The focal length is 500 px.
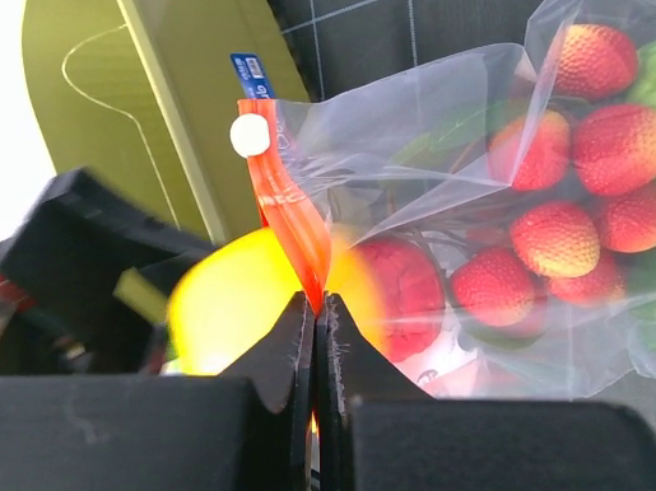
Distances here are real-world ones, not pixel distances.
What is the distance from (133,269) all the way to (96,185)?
0.041 m

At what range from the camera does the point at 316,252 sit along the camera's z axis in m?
0.135

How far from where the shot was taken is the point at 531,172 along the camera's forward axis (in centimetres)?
27.7

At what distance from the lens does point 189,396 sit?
1.32 inches

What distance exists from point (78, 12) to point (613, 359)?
1.825ft

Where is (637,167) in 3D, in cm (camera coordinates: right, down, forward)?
(16.1, -4.1, 25.8)

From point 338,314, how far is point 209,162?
235 mm

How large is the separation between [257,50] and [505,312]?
0.922 feet

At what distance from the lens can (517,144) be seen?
0.929 ft

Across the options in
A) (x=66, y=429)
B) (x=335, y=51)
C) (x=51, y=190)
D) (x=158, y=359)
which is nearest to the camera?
(x=66, y=429)

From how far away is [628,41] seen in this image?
0.263 metres

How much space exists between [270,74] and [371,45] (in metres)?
0.084

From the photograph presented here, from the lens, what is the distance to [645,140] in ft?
0.835

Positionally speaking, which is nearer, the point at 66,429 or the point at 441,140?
the point at 66,429

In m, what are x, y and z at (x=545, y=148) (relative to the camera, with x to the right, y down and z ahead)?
(0.122, -0.054, 0.277)

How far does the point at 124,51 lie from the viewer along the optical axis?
0.562m

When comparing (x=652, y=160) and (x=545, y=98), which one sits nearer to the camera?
(x=652, y=160)

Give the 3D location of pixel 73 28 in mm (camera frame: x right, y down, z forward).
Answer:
(-265, -226, 511)

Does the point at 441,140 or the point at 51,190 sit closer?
the point at 51,190

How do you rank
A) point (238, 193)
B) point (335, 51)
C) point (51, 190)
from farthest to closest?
1. point (335, 51)
2. point (238, 193)
3. point (51, 190)

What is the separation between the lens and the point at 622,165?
0.260 m

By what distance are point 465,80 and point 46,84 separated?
1.493 ft

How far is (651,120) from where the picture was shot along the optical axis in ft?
0.833
